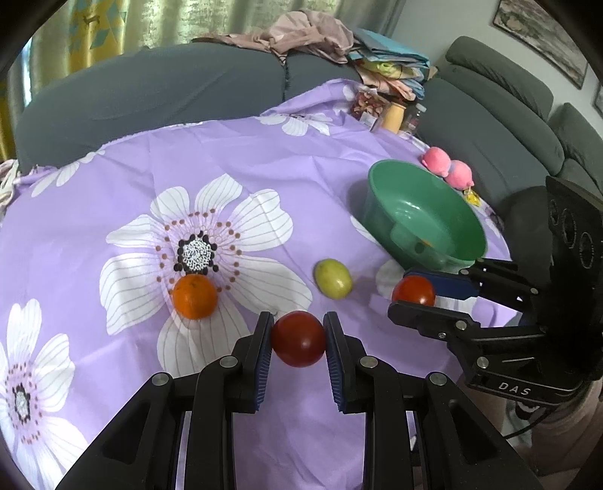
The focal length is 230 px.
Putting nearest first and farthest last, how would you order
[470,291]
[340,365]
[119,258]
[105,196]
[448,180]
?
[340,365], [470,291], [119,258], [105,196], [448,180]

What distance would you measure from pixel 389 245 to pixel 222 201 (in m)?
0.199

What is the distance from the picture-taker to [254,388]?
6.8 centimetres

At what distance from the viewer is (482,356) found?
83 mm

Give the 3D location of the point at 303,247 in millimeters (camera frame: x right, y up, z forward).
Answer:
(3, 13, 268)

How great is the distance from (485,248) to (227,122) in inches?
21.49

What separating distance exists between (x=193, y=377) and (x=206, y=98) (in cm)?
58.3

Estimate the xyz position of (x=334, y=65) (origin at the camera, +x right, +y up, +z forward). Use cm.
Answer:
(10.2, 58.7, 52.2)

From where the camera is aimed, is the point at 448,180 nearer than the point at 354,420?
No

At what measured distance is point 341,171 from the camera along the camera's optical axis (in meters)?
0.385

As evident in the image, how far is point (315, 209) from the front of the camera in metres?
0.287

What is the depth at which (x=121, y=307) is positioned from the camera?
0.156 m

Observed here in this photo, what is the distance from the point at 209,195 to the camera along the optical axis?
0.867ft

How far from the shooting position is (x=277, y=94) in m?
0.516

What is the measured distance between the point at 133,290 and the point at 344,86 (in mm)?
709

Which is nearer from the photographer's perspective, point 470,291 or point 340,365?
point 340,365

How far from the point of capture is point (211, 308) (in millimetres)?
191

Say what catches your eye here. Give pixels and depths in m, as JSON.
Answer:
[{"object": "yellow-green fruit", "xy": [334, 279], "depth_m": 0.226}, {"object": "grey sofa", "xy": [150, 87], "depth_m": 0.329}, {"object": "red tomato", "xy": [299, 338], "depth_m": 0.100}, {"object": "snack packet", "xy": [381, 109], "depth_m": 0.549}, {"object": "green bowl", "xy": [396, 181], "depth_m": 0.345}, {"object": "purple flowered cloth", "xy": [263, 181], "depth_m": 0.313}]
